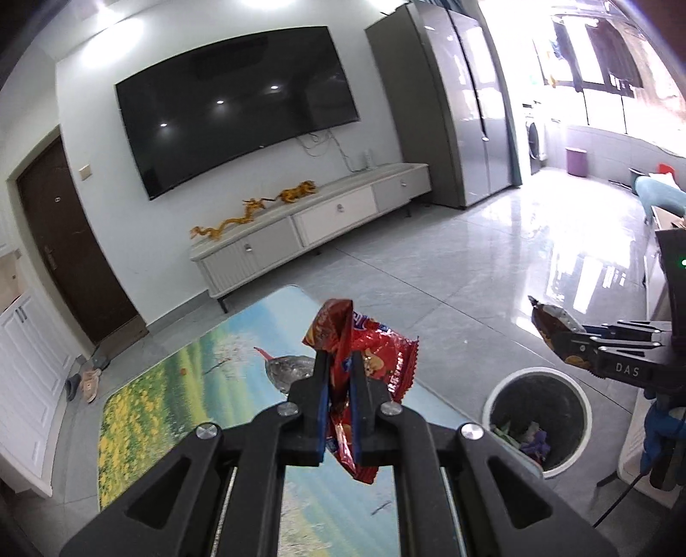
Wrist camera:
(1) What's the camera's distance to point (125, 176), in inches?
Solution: about 44 inches
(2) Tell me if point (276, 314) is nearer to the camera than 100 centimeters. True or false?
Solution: true
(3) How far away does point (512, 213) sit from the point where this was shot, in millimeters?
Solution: about 1618 millimeters
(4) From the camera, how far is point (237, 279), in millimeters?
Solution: about 1475 millimeters
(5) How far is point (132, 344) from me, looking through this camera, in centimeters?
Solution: about 154 centimeters
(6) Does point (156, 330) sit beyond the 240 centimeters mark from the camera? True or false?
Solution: false
